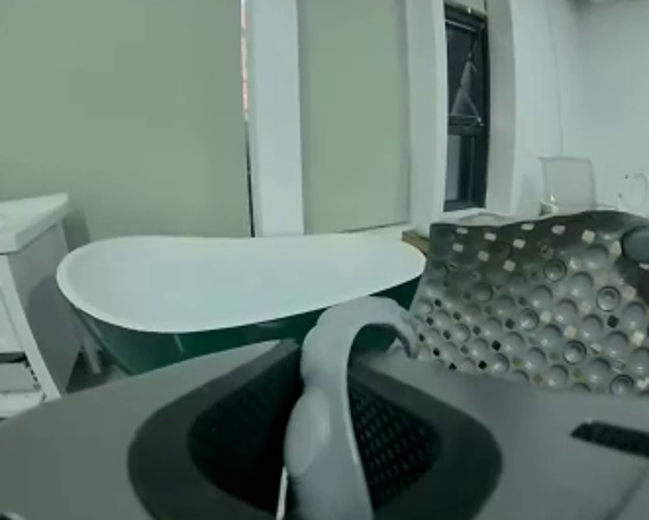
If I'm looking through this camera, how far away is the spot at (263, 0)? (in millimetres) Around 988 mm.
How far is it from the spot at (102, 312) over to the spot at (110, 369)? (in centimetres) Somewhere around 95.9 cm.
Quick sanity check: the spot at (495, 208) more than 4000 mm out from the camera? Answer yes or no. No.
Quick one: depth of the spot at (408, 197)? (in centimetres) The camera is 190.7 cm from the spot at (408, 197).
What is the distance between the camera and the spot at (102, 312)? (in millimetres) Its depth is about 572 mm.
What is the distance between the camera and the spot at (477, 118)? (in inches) Close to 82.7 in.
